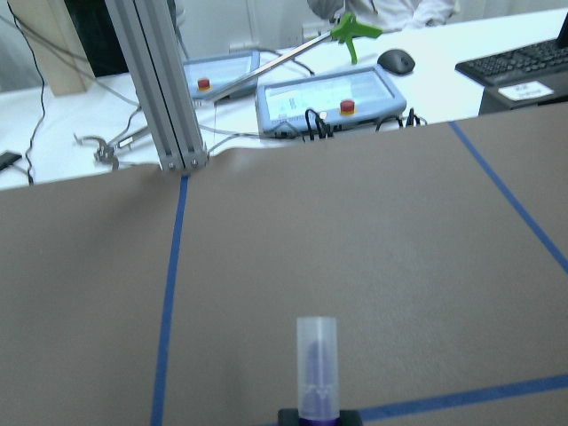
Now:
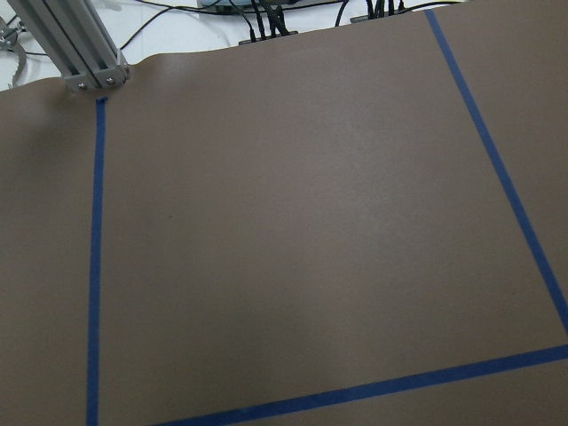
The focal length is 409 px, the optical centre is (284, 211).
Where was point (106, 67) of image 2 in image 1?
[194, 150]
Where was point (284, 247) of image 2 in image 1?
[339, 279]
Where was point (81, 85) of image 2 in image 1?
[170, 165]
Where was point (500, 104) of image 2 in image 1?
[522, 179]
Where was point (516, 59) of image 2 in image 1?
[530, 150]
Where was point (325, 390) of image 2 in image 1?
[385, 400]
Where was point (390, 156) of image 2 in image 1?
[430, 214]
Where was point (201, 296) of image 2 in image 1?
[262, 317]
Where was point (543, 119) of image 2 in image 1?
[563, 189]
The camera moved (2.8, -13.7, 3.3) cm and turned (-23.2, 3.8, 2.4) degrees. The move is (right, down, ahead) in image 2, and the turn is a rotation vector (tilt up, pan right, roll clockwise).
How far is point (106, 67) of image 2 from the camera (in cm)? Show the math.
Same point in image 1: (194, 150)
Lens distortion: small
With the camera's turn undone = (194, 150) rotated by (23.2, -3.8, -2.4) degrees = (141, -39)
Disparity in y = -39 − 67 = -106 px
Pixels from centre = -39 − 211 = -250 px
Depth = (focal length × move down − pixels from centre × move ahead) ÷ disparity = (409 × (-13.7) − (-250) × 3.3) ÷ (-106) = (-5603.3 − (-825)) ÷ (-106) = -4778.3 ÷ (-106) = 45.1 cm
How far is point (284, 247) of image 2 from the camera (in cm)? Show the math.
Same point in image 1: (339, 279)
Lens distortion: small
With the camera's turn undone = (339, 279) rotated by (23.2, -3.8, -2.4) degrees = (311, 109)
Disparity in y = 109 − 247 = -138 px
Pixels from centre = 109 − 211 = -102 px
Depth = (focal length × move down − pixels from centre × move ahead) ÷ disparity = (409 × (-13.7) − (-102) × 3.3) ÷ (-138) = (-5603.3 − (-336.6)) ÷ (-138) = -5266.7 ÷ (-138) = 38.2 cm
